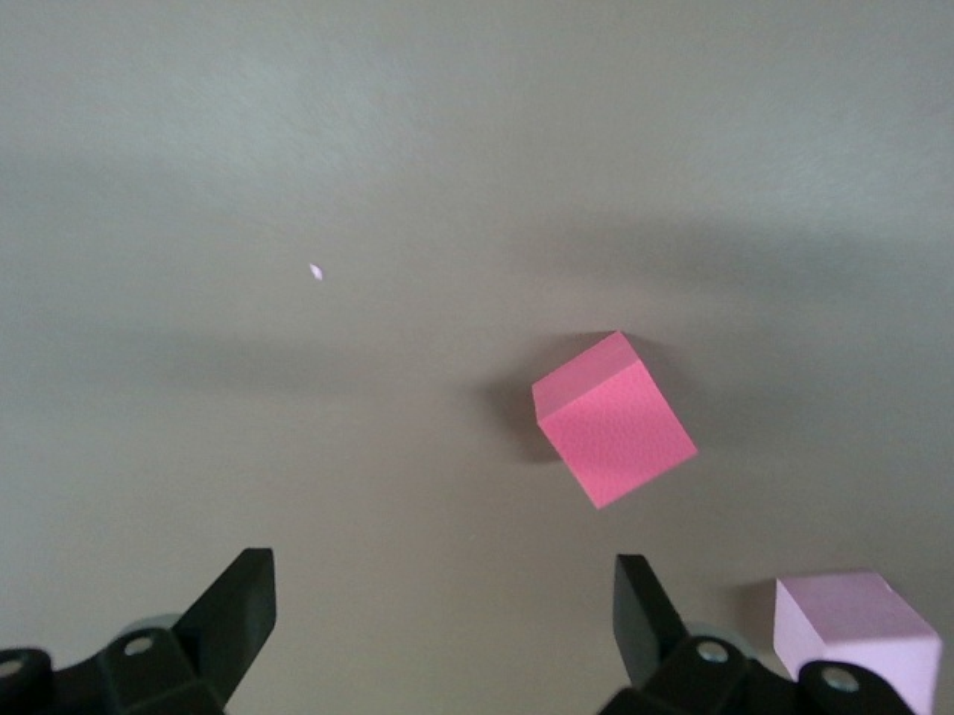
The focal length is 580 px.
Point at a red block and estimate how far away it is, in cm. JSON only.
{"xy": [613, 422], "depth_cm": 28.3}
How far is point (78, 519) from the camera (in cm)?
37.8
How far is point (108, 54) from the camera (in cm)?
29.4
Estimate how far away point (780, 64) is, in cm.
29.0
